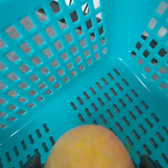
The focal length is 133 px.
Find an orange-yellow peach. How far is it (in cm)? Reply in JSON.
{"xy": [89, 160], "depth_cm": 7.6}
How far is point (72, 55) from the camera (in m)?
0.126
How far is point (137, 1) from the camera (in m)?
0.109
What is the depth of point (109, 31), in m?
0.134
